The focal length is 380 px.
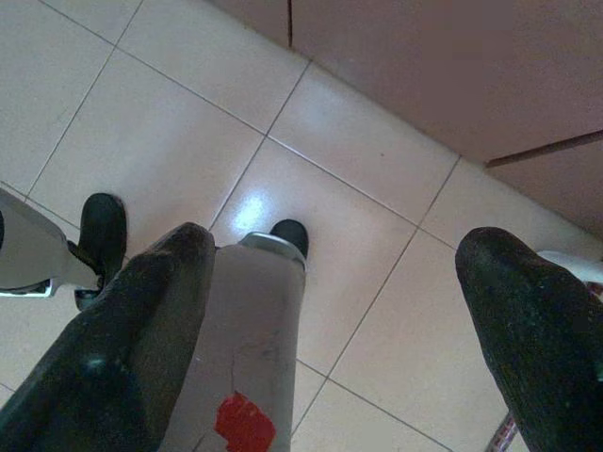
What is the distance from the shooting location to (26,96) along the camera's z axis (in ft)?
2.085

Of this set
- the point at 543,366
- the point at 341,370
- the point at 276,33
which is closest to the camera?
the point at 543,366

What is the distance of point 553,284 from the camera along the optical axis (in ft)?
0.225

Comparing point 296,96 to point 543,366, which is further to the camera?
point 296,96

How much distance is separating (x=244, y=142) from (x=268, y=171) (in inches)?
2.44

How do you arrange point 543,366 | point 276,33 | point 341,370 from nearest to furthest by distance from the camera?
point 543,366 → point 276,33 → point 341,370

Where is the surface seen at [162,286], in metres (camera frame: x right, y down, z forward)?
(-0.025, 0.012, 0.068)

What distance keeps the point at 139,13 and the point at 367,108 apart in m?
0.409

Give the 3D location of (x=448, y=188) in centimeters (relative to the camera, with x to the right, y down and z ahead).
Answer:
(24.3, -5.2, 62.9)

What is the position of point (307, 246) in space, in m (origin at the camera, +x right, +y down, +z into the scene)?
(0.009, 0.043, 0.629)

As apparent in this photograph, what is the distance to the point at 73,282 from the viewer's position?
1.639ft

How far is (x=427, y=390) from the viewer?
0.639 metres

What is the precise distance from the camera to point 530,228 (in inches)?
24.67

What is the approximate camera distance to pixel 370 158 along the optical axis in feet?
2.067

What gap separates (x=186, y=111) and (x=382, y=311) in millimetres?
467

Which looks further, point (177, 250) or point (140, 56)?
point (140, 56)

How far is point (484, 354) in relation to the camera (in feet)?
0.290

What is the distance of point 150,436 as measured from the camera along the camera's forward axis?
0.066m

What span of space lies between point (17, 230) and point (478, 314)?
0.413 metres

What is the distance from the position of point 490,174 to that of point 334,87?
0.294 meters

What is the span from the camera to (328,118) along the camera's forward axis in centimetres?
62.9

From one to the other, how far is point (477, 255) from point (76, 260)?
0.533 m

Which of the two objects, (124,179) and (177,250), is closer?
(177,250)
